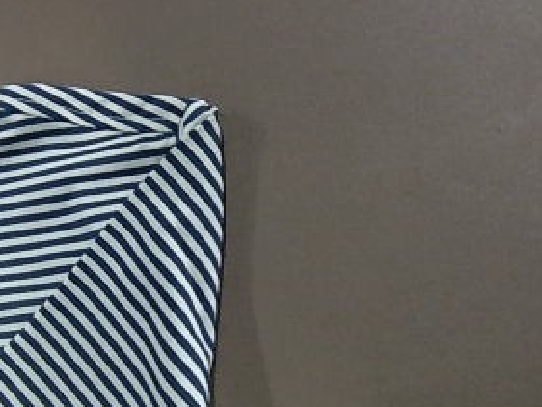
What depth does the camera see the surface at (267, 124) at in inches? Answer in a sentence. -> It's 14.0 inches away.
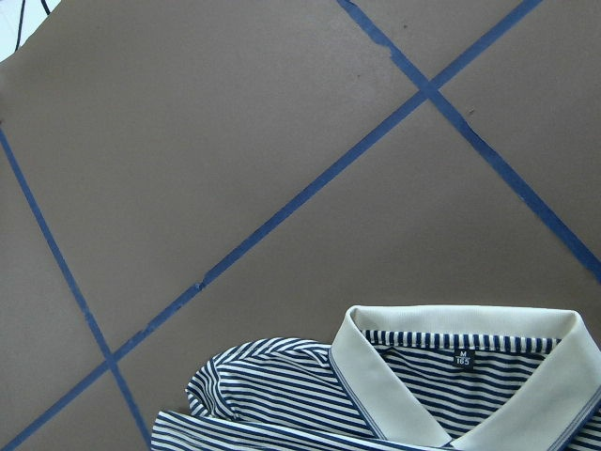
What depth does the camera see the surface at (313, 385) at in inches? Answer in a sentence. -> It's 14.0 inches away.
